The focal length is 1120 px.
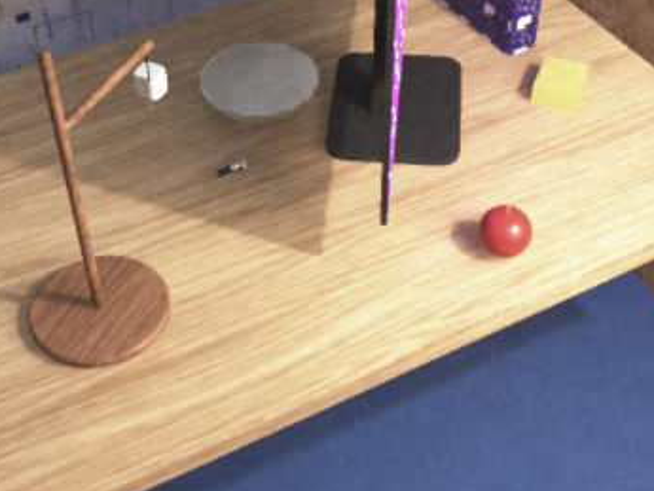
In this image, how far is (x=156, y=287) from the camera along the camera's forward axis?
4.092ft

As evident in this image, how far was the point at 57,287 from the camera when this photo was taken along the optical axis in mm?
1248

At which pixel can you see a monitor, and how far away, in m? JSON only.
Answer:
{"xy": [421, 74], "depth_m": 1.516}

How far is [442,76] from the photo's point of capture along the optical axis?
151.2cm

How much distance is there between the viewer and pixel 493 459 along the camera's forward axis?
6.112 ft

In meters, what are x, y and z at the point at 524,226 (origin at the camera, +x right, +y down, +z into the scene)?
(0.220, -0.022, 1.260)

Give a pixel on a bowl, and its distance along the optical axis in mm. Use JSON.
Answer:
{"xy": [258, 82], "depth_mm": 1516}

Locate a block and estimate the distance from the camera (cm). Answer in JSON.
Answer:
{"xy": [560, 84], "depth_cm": 146.8}

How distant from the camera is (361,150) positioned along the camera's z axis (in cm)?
140.9

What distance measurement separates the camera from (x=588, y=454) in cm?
187.0

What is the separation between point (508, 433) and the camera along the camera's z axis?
189.8cm

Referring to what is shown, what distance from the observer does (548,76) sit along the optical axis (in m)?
1.479
